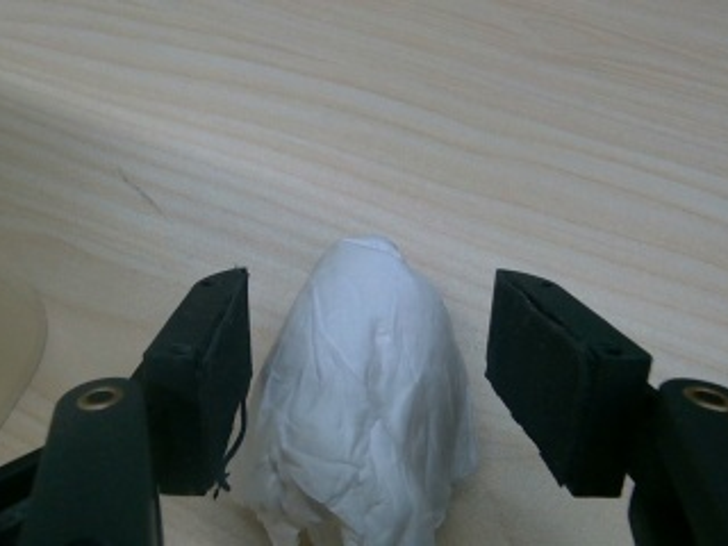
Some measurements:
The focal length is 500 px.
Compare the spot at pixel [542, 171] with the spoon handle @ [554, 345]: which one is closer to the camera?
No spoon handle in view

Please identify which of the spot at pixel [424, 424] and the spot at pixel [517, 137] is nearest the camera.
The spot at pixel [424, 424]

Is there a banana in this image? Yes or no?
No

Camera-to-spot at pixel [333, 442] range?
9.0 centimetres

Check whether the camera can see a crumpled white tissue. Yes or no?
Yes

